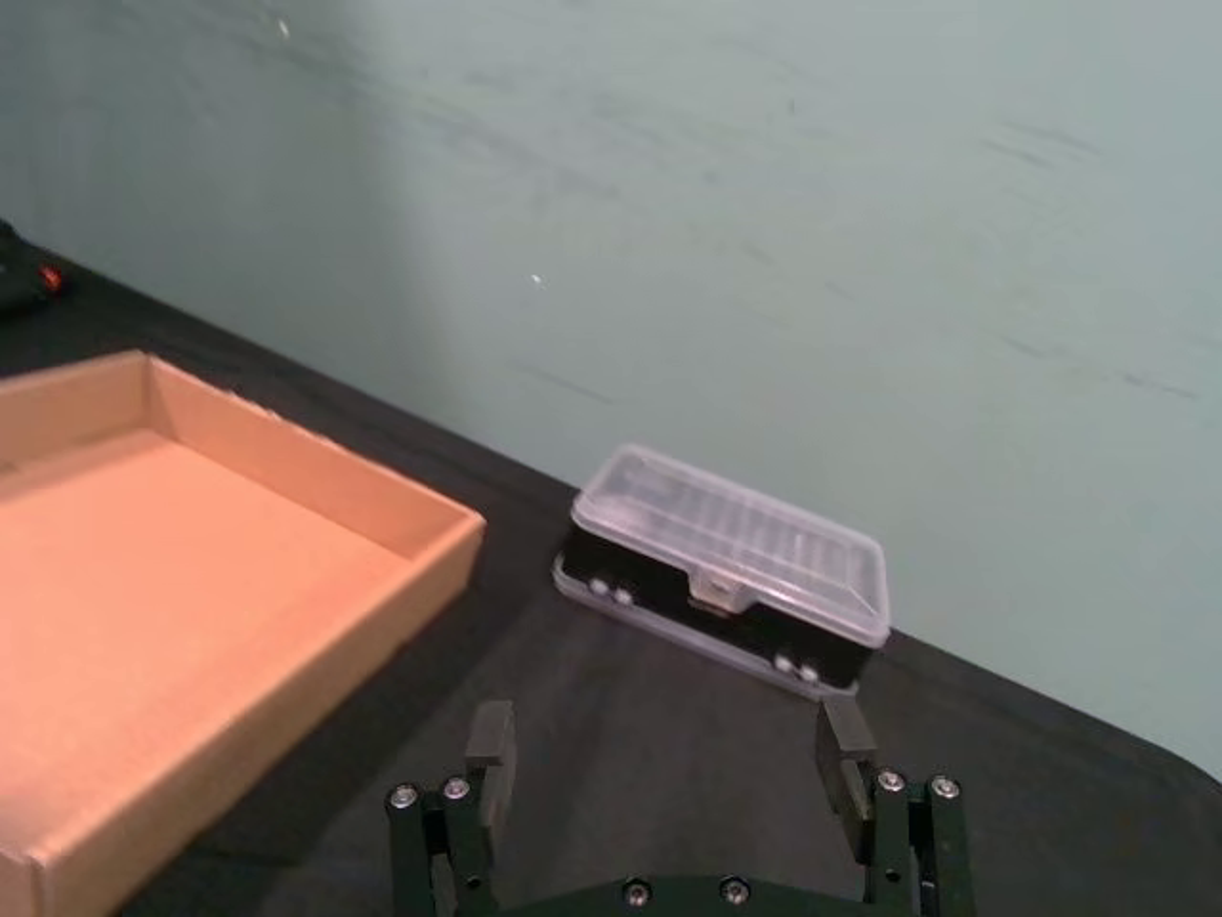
How long is the box located at column 736, row 574, in cm? 15.4
How far from the camera would you say the box located at column 736, row 574 is, in cm? 34.8
